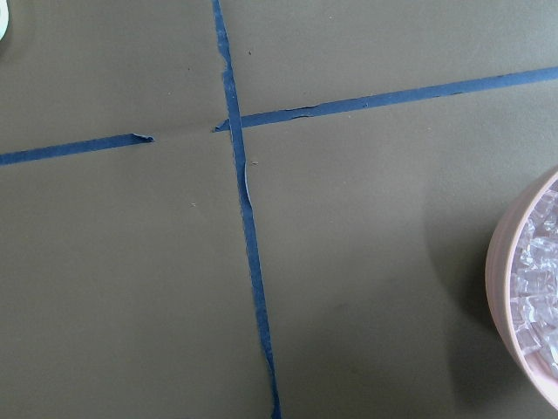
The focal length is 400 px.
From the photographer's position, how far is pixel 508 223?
26.6 centimetres

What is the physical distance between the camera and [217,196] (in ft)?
1.160

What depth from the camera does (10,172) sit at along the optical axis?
35.9cm

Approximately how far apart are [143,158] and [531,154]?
33.5 centimetres

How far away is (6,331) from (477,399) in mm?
420

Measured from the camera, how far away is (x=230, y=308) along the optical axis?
13.97 inches

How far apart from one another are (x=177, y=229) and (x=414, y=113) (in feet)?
0.750

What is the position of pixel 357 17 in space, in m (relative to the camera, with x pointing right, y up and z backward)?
(0.067, 0.163, -0.346)

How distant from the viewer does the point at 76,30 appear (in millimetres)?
355

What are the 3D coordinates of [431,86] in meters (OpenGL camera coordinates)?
(0.129, 0.104, -0.345)

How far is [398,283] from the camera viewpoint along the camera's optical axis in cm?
34.9

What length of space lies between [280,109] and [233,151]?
5.5 cm

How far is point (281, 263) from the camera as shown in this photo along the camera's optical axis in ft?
1.157

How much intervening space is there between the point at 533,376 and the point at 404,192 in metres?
0.161

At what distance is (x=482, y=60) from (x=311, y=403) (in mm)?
331

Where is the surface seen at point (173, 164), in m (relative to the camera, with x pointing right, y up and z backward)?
(-0.093, 0.038, -0.354)

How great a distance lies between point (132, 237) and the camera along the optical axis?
35.6 centimetres

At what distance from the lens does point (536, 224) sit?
0.953ft
